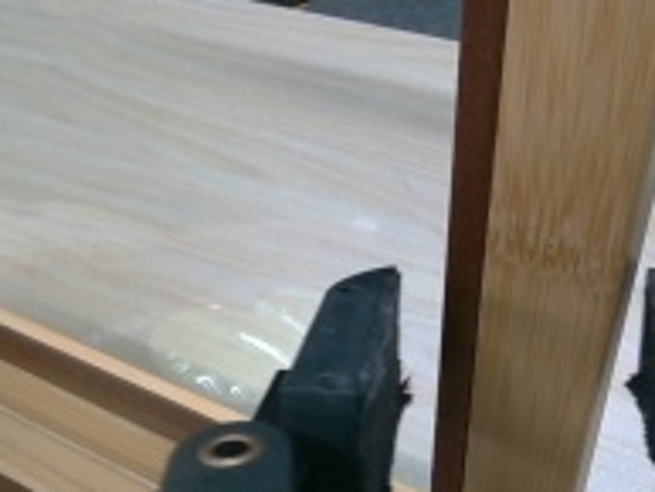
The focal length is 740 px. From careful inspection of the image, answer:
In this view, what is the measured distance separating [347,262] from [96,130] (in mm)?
163

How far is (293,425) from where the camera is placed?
7.2 cm

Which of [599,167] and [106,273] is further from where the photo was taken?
[106,273]

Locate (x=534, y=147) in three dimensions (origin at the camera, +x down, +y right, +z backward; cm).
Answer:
(-1.0, 2.0, -6.9)

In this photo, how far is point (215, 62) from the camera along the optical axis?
0.408m

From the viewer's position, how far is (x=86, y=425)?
18.0 centimetres

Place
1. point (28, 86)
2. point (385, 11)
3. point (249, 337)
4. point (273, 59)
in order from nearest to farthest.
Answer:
point (249, 337)
point (273, 59)
point (28, 86)
point (385, 11)

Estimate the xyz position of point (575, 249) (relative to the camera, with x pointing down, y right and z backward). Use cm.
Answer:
(0.0, 2.5, -7.2)

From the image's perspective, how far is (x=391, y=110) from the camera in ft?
1.159

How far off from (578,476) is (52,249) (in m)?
0.293

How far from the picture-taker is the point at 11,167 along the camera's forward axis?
15.18 inches

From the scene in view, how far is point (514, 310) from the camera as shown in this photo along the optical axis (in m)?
0.080

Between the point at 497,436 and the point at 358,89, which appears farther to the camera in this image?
the point at 358,89

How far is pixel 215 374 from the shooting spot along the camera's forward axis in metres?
0.280

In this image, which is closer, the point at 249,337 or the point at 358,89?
the point at 249,337

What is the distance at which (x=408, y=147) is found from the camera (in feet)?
1.098

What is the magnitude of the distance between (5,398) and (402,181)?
180 mm

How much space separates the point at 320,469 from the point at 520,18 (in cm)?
4.6

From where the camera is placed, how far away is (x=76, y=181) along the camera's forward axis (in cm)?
36.9

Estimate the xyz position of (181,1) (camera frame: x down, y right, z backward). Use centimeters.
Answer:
(-14.1, -8.2, -45.4)

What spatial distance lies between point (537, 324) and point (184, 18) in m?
0.399

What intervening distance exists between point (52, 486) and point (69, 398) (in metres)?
0.021

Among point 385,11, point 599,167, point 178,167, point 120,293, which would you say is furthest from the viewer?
point 385,11
